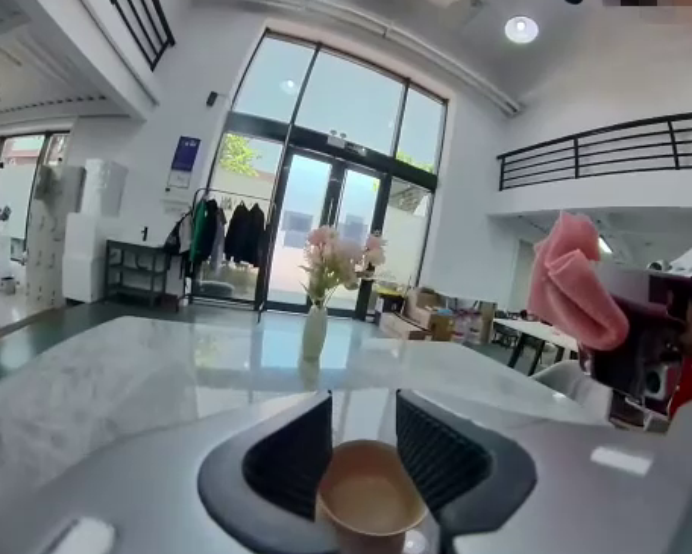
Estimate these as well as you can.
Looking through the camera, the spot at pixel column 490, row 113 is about 3.6 m away.
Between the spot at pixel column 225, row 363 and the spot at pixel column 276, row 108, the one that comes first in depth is the spot at pixel column 225, row 363.
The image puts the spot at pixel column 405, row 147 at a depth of 3.6 m.
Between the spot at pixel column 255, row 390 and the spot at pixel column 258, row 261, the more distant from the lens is the spot at pixel column 258, row 261.
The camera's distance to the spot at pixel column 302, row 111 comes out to 3.1 m.
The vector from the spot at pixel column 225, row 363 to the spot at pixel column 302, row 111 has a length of 3.8 m.
